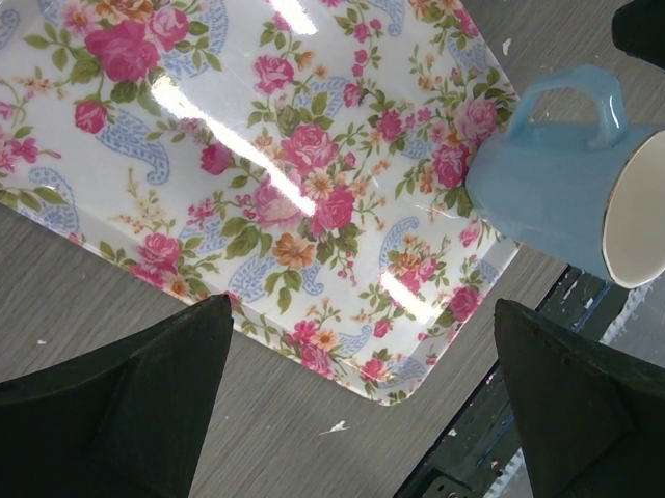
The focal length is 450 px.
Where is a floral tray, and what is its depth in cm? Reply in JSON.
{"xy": [235, 139], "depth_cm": 21.9}
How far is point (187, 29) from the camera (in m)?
0.20
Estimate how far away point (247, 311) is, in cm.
24.8
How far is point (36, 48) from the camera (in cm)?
17.2
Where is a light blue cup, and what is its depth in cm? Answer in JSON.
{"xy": [584, 189], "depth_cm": 21.2}
